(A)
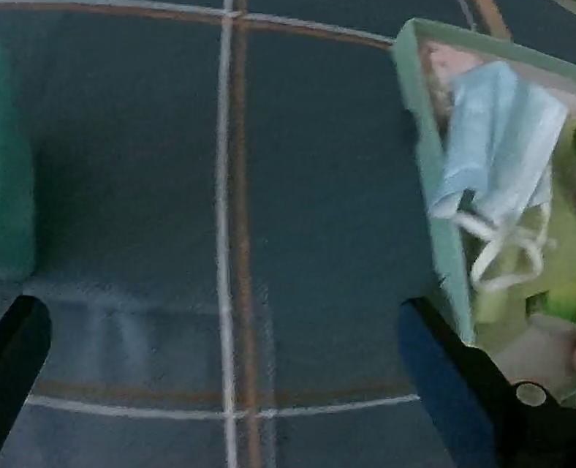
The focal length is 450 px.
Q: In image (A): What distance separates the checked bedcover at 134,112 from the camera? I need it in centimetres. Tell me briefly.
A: The camera is 20.2 centimetres from the checked bedcover at 134,112.
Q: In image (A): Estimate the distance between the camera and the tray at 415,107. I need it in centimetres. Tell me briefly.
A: It's about 23.8 centimetres away.
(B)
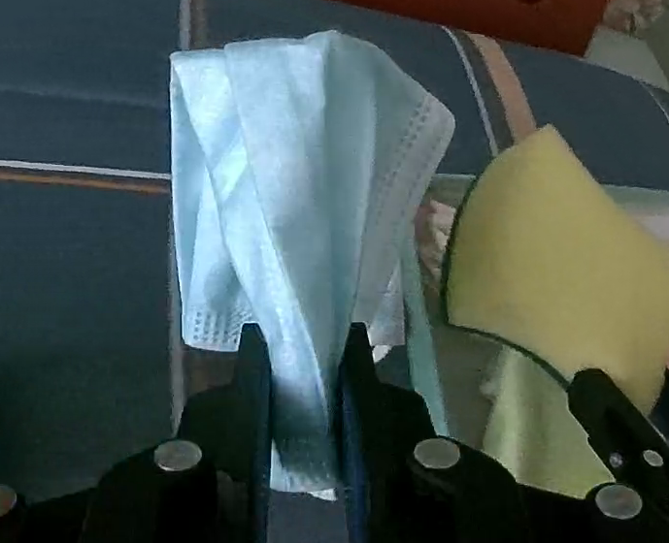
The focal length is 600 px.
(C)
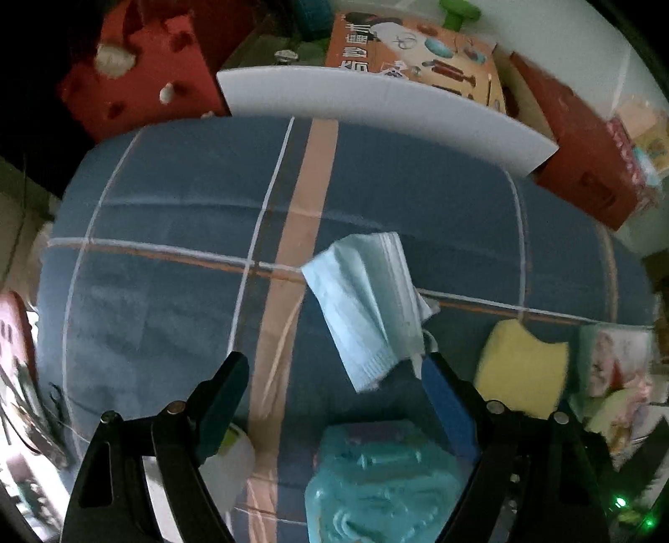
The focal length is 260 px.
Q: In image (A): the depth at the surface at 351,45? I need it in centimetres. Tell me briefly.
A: Estimated at 26.1 centimetres.
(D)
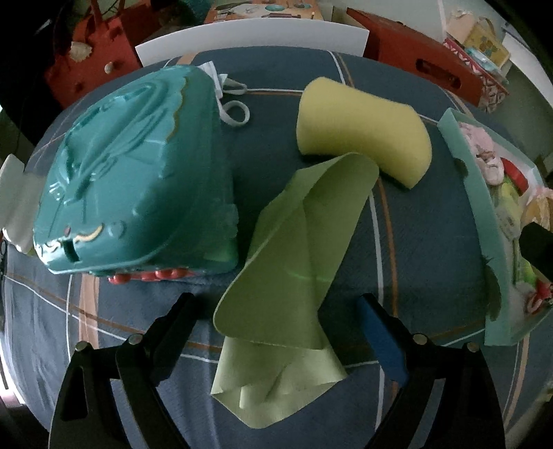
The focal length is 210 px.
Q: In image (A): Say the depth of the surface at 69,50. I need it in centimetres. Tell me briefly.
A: Looks like 20.1 centimetres.
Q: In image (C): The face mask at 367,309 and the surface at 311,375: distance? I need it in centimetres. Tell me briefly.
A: Approximately 6.5 centimetres.
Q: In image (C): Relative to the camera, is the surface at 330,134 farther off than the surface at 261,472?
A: yes
